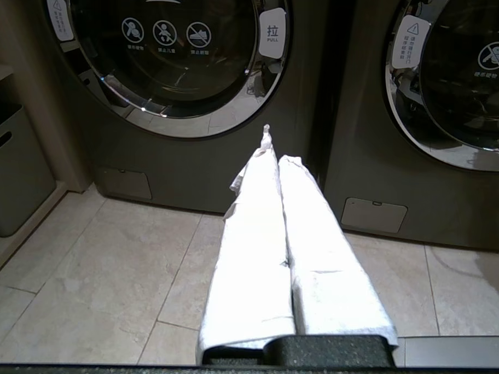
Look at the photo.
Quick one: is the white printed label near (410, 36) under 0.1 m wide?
yes
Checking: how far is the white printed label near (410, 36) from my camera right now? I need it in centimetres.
68.0 cm
